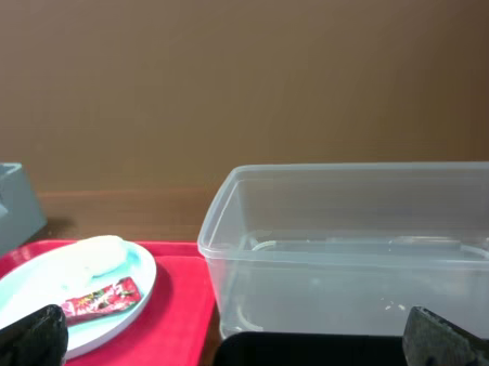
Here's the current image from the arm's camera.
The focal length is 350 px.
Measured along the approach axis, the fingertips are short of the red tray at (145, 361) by 5.7 inches.
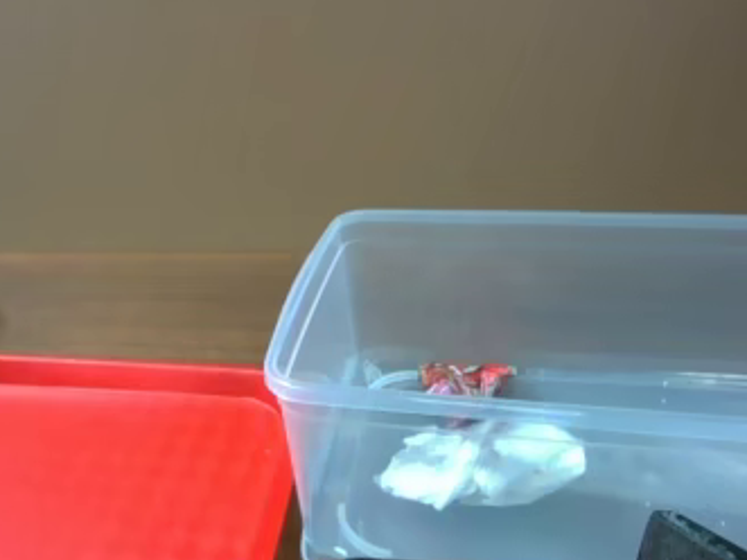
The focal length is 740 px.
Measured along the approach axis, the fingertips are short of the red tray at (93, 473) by 9.3 inches.
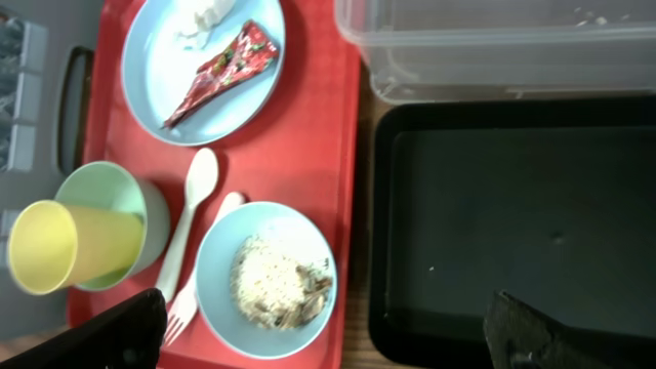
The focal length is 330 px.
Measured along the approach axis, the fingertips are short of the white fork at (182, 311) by 6.4 inches.
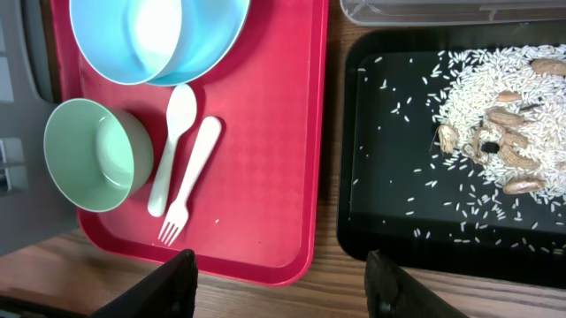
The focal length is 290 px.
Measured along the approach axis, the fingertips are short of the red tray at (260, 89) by 8.2 inches.
